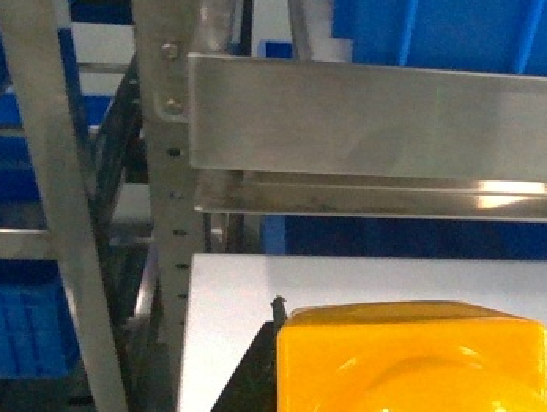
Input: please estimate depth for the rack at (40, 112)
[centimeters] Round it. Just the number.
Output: 48
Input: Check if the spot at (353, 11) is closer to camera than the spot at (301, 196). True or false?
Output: true
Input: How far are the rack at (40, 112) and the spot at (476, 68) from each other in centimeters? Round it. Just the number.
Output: 32
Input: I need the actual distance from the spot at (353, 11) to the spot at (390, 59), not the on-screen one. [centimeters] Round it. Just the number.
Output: 3
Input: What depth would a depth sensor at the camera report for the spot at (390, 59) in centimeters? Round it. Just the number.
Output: 34
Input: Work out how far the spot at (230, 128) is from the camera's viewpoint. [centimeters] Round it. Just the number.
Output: 36
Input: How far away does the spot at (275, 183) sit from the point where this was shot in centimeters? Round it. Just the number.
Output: 41
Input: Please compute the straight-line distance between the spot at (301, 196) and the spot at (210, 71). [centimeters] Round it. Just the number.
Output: 10
